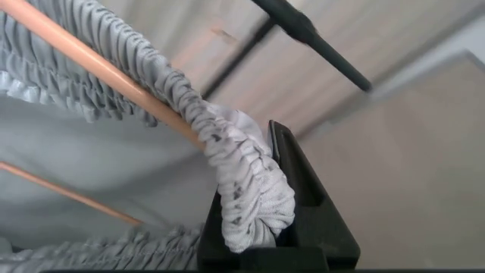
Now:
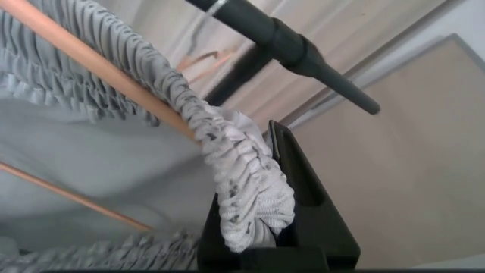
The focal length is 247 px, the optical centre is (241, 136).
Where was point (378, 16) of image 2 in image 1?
[393, 34]
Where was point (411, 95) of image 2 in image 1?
[424, 106]
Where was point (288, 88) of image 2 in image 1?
[307, 98]
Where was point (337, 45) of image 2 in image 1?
[354, 59]
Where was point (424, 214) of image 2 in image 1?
[434, 220]
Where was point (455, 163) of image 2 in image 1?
[466, 170]
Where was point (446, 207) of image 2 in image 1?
[456, 213]
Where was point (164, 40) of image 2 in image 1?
[199, 46]
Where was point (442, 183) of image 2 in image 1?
[452, 189]
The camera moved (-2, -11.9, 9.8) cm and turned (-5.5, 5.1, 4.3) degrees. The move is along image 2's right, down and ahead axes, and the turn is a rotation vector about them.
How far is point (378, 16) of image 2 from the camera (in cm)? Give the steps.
Match in image 1: (393, 34)
Lens distortion: small
With the camera's turn undone = (393, 34) rotated by (5.5, -5.1, -4.3) degrees = (362, 0)
Parallax in x = 362 − 378 = -16 px
Pixels from centre = 362 − 241 = 121 px
Depth = (focal length × move right − pixels from centre × move ahead) / parallax = (247 × (-2) − 121 × 9.8) / (-16) = (-494 − 1185.8) / (-16) = -1679.8 / (-16) = 105.0 cm
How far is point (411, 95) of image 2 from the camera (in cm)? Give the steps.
Match in image 1: (424, 106)
Lens distortion: small
With the camera's turn undone = (424, 106) rotated by (5.5, -5.1, -4.3) degrees = (391, 72)
Parallax in y = 72 − 95 = -23 px
Pixels from centre = 72 − 136 = -64 px
Depth = (focal length × move down − pixels from centre × move ahead) / parallax = (247 × (-11.9) − (-64) × 9.8) / (-23) = (-2939.3 − (-627.2)) / (-23) = -2312.1 / (-23) = 100.5 cm
